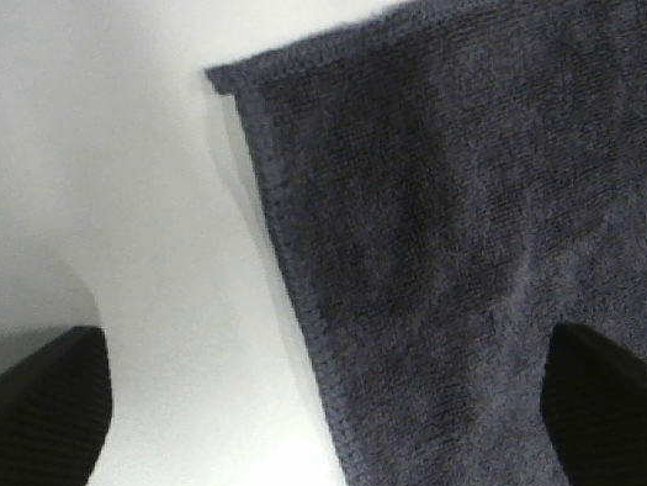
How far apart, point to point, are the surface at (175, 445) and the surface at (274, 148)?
2.7 inches.
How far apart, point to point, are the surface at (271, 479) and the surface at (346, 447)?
0.8 inches.
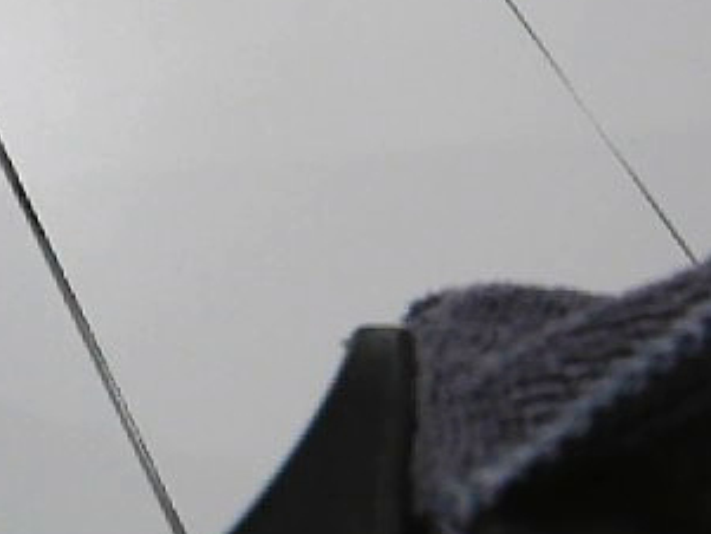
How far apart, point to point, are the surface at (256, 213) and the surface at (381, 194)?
3.6 inches.
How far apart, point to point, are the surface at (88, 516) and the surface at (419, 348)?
28.3 inches.
